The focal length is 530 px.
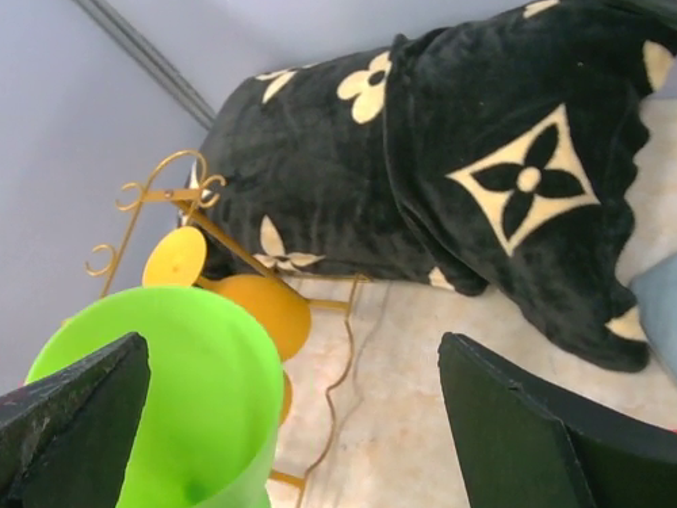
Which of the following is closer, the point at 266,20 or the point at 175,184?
the point at 266,20

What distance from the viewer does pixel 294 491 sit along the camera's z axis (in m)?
0.672

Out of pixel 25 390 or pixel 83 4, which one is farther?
pixel 83 4

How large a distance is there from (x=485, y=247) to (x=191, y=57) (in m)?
0.702

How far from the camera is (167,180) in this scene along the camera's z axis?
1062 mm

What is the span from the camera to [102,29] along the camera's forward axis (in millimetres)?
937

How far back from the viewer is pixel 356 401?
69.2 cm

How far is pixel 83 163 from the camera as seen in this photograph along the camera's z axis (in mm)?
933

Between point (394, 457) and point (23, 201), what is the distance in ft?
2.340

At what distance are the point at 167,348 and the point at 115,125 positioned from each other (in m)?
0.896

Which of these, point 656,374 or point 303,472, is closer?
point 656,374

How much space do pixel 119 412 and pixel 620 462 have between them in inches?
4.05

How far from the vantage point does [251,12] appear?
32.82 inches

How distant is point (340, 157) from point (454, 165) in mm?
142

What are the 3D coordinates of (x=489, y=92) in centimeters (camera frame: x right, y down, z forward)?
(15.6, -16.7, 56.4)

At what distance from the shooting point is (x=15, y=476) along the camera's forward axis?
0.075 metres

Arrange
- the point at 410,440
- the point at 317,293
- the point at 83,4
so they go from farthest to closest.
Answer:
1. the point at 83,4
2. the point at 317,293
3. the point at 410,440

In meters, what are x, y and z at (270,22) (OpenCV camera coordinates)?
(-0.109, -0.365, 0.842)

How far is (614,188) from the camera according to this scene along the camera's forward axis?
553 millimetres

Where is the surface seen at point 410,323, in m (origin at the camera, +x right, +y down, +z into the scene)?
(0.095, 0.092, 0.708)

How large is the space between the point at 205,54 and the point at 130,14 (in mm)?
145

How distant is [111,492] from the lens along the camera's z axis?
0.115m

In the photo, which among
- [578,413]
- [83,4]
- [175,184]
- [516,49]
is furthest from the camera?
[175,184]
